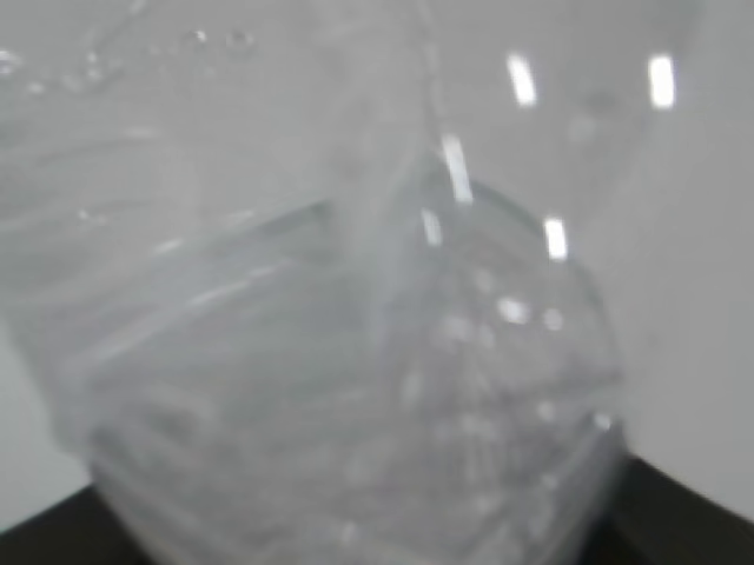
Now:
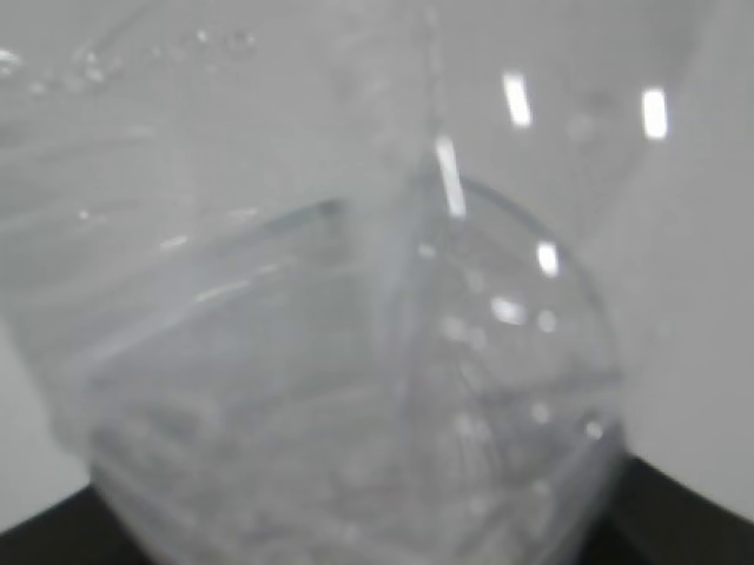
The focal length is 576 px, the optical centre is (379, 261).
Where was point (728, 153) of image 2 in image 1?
[737, 128]
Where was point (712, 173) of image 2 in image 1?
[721, 149]
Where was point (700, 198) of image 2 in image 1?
[710, 175]
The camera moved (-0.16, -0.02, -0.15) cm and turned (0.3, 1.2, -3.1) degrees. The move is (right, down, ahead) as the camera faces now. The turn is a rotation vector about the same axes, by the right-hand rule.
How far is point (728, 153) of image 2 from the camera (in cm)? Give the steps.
In image 1: (737, 128)
Lens distortion: small
Without the rotation = (737, 128) rotated by (-0.3, -1.2, 3.1) degrees = (727, 152)
Shift in x = 727 − 728 = -1 px, too small to triangulate
Depth ≈ 28.2 cm
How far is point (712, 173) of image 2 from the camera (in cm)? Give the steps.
In image 1: (721, 149)
Lens distortion: small
Without the rotation = (721, 149) rotated by (-0.3, -1.2, 3.1) degrees = (710, 172)
Shift in x = 710 − 712 = -2 px, too small to triangulate
Depth ≈ 28.2 cm
